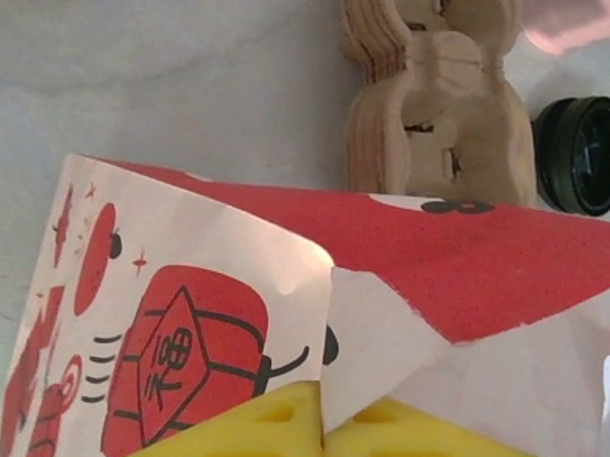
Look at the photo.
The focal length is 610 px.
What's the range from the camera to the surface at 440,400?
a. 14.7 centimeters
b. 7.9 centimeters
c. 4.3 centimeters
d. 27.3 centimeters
b
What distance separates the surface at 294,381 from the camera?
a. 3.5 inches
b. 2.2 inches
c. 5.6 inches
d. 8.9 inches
a
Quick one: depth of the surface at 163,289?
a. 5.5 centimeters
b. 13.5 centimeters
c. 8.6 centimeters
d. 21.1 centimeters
b
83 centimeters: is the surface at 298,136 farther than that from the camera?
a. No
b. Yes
a
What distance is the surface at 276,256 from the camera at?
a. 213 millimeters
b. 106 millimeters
b
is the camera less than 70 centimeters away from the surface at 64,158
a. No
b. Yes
b
